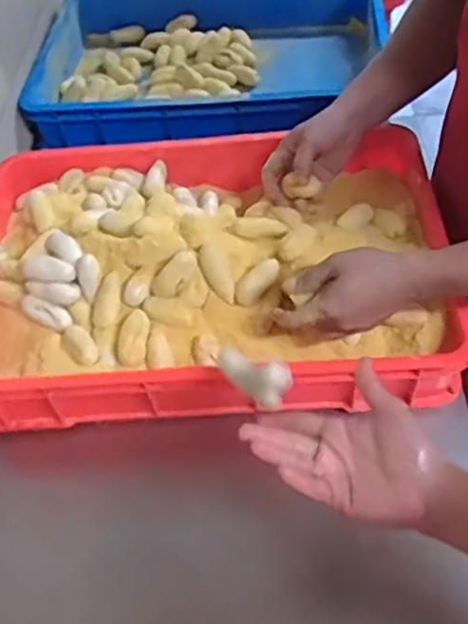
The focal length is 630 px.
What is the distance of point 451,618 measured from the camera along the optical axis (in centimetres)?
69.9

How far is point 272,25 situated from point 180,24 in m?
0.19

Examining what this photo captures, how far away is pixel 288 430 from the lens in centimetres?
54.8

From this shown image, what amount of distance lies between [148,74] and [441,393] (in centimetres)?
85.7

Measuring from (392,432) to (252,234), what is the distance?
401 mm

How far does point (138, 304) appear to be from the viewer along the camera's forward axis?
752mm

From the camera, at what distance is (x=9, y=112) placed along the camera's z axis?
104.2cm

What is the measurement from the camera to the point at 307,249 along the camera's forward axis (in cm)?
77.0

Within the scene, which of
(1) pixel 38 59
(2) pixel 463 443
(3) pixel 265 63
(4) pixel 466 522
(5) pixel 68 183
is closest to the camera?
(4) pixel 466 522

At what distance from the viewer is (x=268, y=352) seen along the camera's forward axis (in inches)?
29.76

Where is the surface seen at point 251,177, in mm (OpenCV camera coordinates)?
(27, -204, 965)

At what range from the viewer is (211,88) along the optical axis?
1.19 m

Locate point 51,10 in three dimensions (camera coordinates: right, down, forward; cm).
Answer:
(-35.2, -58.0, 124.4)

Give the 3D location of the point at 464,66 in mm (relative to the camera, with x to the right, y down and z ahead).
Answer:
(275, -292, 763)

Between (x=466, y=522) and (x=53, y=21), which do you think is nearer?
(x=466, y=522)

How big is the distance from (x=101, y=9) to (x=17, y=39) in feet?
1.18

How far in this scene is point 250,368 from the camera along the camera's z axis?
24.88 inches

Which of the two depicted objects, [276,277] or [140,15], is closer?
[276,277]

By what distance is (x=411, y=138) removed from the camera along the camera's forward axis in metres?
0.91

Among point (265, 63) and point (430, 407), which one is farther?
point (265, 63)

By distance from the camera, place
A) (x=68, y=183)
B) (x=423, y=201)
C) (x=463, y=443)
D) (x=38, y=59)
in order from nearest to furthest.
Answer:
1. (x=463, y=443)
2. (x=423, y=201)
3. (x=68, y=183)
4. (x=38, y=59)

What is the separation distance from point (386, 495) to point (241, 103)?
0.70 metres

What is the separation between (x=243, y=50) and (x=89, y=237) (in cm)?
64.6
